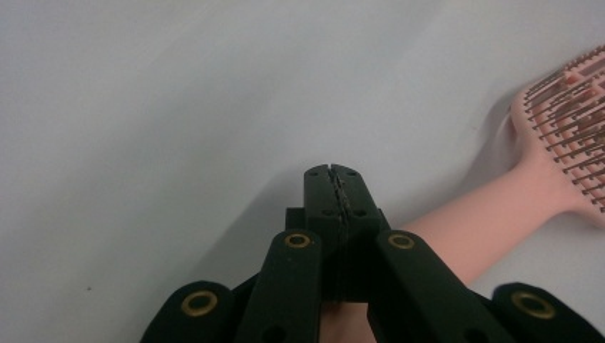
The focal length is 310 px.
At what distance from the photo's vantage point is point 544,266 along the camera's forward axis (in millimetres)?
122

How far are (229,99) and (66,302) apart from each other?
0.09m

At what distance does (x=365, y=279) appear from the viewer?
0.257ft

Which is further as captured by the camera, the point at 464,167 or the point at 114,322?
the point at 464,167

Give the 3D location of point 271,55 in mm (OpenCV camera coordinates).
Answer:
(-14, -53, 141)

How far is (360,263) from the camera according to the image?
7.8 cm

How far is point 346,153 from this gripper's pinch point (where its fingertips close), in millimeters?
23

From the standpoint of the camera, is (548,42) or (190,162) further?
(548,42)

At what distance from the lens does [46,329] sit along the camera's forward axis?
0.10 metres

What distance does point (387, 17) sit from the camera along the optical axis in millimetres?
156

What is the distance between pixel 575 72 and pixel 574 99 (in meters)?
0.02

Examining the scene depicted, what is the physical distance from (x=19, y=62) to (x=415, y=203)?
17.3 cm

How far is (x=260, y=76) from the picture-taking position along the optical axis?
13.7cm

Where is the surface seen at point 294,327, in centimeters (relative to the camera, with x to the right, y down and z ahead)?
(-0.1, 2.4, 4.7)

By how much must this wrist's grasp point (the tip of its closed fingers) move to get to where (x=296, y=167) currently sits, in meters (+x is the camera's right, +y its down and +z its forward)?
(-0.012, -0.009, 0.011)

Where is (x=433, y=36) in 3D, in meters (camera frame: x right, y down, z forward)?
(0.065, -0.068, 0.155)

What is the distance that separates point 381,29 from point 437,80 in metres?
0.04

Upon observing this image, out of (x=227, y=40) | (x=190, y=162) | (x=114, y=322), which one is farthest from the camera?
(x=227, y=40)

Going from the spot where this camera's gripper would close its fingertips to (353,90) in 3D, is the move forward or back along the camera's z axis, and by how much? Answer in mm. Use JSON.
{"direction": "forward", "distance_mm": 26}

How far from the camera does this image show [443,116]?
14.0cm

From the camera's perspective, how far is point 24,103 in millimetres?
122

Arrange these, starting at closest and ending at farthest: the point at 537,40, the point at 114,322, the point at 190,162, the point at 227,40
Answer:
the point at 114,322 → the point at 190,162 → the point at 227,40 → the point at 537,40

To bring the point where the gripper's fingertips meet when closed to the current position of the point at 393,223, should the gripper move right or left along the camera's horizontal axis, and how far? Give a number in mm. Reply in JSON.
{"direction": "right", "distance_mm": 26}

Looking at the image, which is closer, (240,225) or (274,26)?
(240,225)

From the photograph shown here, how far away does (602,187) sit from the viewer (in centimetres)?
12.0

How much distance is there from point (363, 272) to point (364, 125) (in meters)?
0.07

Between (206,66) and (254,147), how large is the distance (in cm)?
4.4
